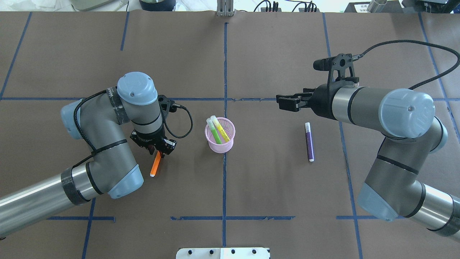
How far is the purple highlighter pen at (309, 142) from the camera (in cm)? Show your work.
True size ≈ 13.5 cm
Endpoints: (307, 122), (311, 162)
Apparent size = √((311 − 307)² + (162 − 122)²) = 40 px
Focal length ≈ 250 px
Distance from the camera = focal length × true size / apparent size = 250 × 13.5 / 40 = 84.4 cm
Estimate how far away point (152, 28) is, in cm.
100.9
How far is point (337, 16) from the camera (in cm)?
103.7
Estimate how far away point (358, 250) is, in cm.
73.0
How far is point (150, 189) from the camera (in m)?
0.787
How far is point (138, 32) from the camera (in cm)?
99.1
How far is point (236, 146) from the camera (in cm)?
83.5
